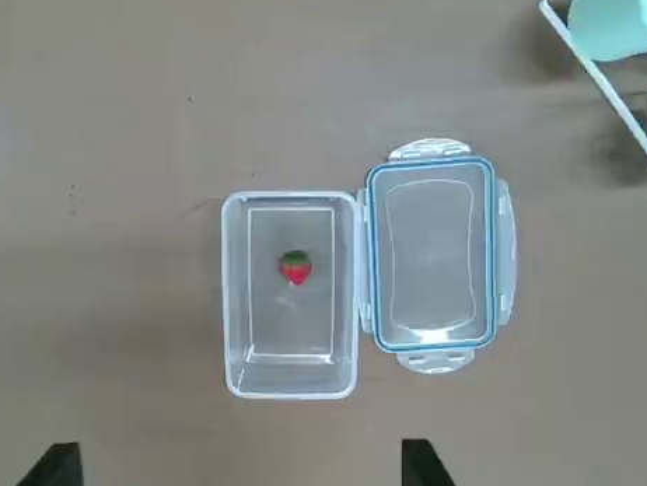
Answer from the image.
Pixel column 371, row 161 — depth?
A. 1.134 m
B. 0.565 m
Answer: B
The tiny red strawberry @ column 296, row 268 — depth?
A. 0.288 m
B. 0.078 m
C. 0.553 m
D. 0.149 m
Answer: C
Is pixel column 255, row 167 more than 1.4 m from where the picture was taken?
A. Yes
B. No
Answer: B
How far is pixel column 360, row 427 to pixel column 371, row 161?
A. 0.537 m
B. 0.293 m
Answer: B
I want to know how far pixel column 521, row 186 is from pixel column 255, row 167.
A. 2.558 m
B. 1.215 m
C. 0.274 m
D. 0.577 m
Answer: C
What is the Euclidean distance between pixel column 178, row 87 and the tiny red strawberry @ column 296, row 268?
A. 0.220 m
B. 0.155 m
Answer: A
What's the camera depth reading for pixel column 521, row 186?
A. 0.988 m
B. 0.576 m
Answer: B
